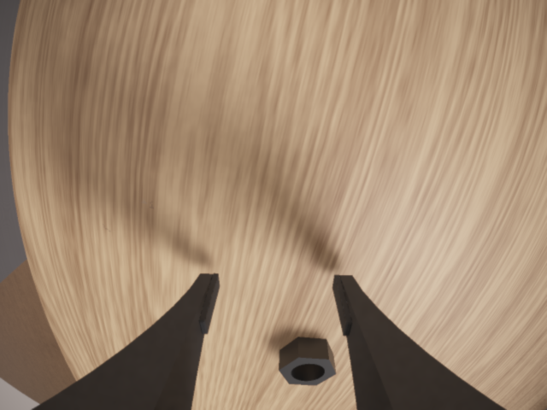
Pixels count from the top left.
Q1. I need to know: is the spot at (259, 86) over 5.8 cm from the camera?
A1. yep

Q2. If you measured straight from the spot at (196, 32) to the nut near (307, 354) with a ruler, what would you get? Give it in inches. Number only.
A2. 5.5

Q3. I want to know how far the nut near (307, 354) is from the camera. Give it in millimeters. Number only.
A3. 120

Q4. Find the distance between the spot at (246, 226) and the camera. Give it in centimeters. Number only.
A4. 10.8

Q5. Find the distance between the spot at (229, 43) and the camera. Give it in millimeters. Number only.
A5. 82

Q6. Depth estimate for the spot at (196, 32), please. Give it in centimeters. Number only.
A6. 8.0

